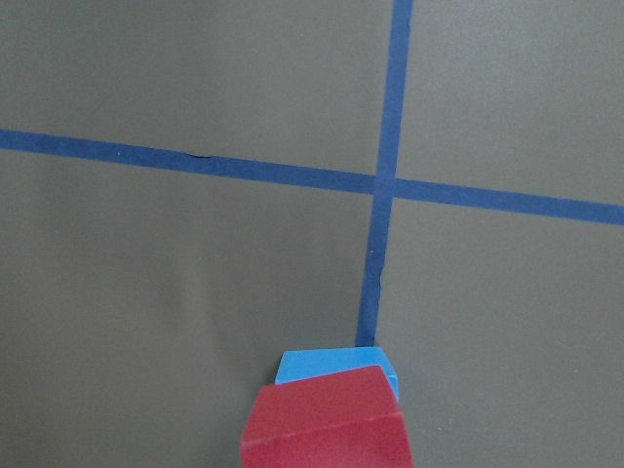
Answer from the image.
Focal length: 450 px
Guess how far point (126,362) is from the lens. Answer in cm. 23.2
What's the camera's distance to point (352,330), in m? 0.232
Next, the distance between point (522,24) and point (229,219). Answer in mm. 180
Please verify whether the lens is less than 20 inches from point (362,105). yep
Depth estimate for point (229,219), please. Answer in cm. 23.2
